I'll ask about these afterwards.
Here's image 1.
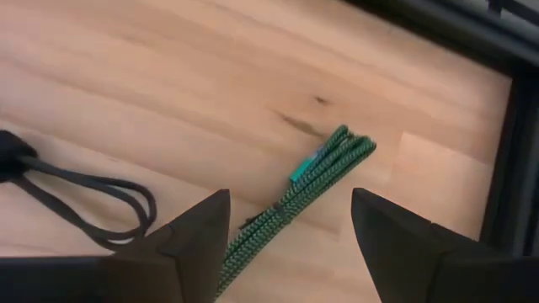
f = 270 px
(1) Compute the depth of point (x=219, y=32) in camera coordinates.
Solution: 6.0 inches or so.
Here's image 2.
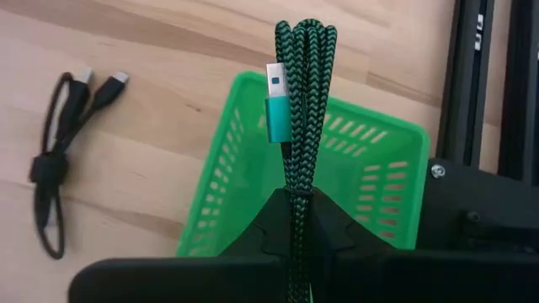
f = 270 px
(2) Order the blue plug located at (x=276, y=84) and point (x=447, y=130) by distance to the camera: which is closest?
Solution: The blue plug located at (x=276, y=84) sits closer.
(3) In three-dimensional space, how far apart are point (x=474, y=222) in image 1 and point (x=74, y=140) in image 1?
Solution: It's about 9.3 inches.
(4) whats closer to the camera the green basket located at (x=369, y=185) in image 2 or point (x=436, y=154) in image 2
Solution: The green basket located at (x=369, y=185) in image 2, by the look of it.
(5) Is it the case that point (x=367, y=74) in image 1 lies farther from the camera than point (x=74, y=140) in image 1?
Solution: Yes.
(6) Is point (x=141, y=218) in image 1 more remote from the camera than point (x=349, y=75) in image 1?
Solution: No.
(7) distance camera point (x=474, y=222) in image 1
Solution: The camera is 6.8 inches from point (x=474, y=222) in image 1.
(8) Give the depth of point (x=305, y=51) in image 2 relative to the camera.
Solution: It's about 3.9 inches away.
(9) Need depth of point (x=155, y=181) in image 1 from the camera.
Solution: The camera is 5.5 inches from point (x=155, y=181) in image 1.
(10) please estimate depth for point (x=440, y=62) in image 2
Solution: Point (x=440, y=62) in image 2 sits about 9.2 inches away.
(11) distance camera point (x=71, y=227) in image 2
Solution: Maybe 6.8 inches.
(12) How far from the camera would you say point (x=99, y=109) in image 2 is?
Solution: Roughly 7.4 inches from the viewpoint.
